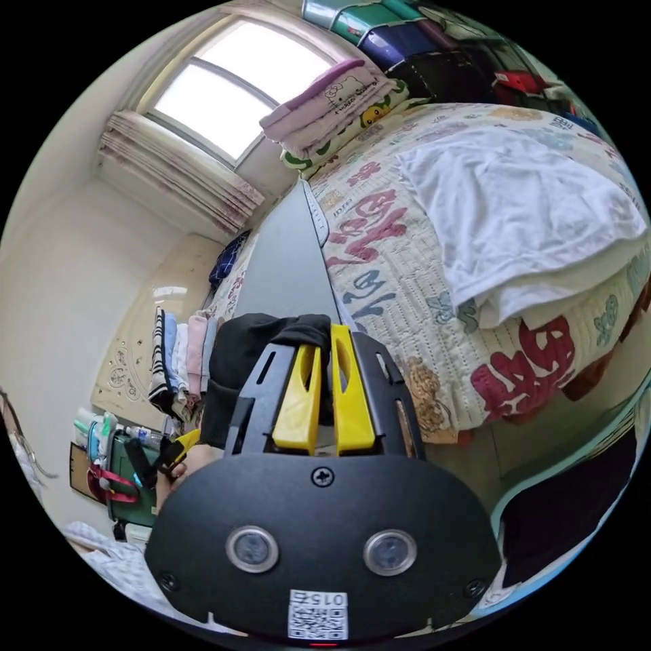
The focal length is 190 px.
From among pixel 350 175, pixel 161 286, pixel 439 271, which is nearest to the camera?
pixel 439 271

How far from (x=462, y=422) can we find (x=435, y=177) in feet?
1.29

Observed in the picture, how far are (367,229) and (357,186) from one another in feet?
0.98

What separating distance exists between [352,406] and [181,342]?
3.066 ft

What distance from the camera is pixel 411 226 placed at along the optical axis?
1.040ft

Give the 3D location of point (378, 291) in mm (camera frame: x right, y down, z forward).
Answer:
(86, -64, 314)

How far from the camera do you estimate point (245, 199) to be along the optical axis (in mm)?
1644

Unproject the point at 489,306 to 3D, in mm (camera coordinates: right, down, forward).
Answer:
(183, -26, 170)

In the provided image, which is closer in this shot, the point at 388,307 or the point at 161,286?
the point at 388,307

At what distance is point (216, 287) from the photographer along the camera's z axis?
176.3 cm

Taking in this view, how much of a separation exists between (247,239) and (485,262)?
2265 millimetres

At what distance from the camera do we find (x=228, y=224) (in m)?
1.89

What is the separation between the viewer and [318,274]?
44.1cm

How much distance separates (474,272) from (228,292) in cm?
132.3

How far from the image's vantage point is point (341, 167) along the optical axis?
78.2 centimetres

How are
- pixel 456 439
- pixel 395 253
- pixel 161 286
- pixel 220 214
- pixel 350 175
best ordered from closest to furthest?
pixel 456 439 → pixel 395 253 → pixel 350 175 → pixel 161 286 → pixel 220 214

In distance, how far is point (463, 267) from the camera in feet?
0.63

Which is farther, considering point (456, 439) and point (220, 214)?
point (220, 214)

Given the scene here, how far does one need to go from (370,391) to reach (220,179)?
2.32 metres

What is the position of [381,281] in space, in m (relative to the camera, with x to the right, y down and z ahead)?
(0.094, -0.085, 0.320)

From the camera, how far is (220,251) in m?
2.09

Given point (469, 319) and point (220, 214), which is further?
point (220, 214)

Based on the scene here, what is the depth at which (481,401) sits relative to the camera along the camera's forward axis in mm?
168
